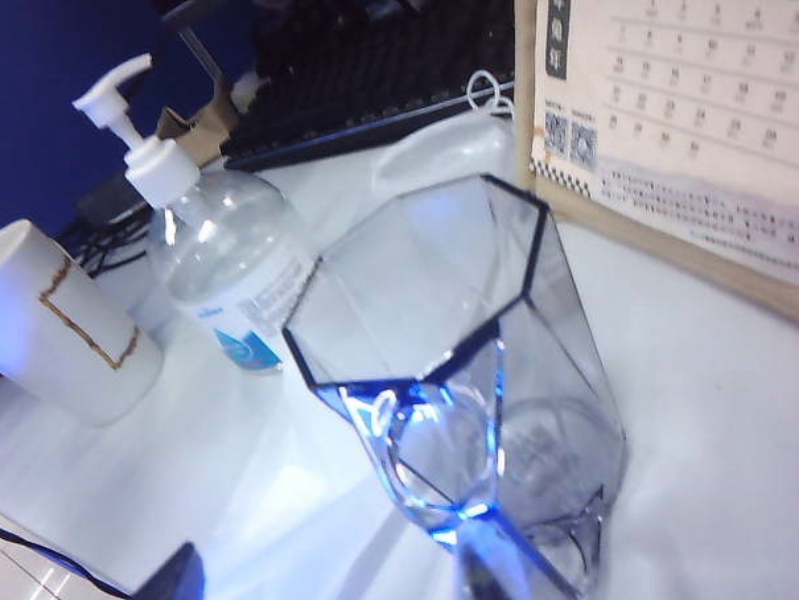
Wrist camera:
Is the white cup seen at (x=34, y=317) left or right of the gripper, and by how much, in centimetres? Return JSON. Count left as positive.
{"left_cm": 19.2}

